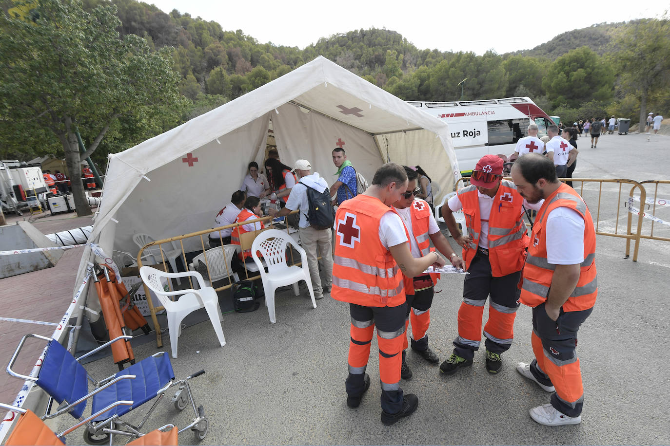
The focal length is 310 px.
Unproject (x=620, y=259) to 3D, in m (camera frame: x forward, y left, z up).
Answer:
(4.51, -4.08, -0.52)

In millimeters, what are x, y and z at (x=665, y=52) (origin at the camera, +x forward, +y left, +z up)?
(23516, -24709, 12764)

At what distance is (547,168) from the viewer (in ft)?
6.23

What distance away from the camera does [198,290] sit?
138 inches

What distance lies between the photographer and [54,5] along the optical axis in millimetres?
9820

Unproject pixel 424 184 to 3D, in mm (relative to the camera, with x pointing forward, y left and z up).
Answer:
(4273, -1214, 520)

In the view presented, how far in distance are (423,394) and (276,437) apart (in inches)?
45.5

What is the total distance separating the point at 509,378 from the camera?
8.48 feet

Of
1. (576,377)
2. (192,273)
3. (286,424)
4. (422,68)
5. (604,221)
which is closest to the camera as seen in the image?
(576,377)

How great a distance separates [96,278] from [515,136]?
1084 cm

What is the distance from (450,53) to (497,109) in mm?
80833

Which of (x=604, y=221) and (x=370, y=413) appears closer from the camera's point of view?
(x=370, y=413)

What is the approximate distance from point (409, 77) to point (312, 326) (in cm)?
5438

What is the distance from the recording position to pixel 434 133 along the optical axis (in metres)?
5.55

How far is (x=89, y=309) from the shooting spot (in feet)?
11.1

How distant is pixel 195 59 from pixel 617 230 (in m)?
75.8

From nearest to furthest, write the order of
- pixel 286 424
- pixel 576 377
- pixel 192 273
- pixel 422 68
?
pixel 576 377 → pixel 286 424 → pixel 192 273 → pixel 422 68

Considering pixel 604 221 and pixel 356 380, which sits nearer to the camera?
pixel 356 380

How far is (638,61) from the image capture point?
2486 cm

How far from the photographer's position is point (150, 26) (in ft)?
227

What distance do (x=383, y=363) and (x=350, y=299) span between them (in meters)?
0.52

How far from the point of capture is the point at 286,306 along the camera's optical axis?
4227 mm
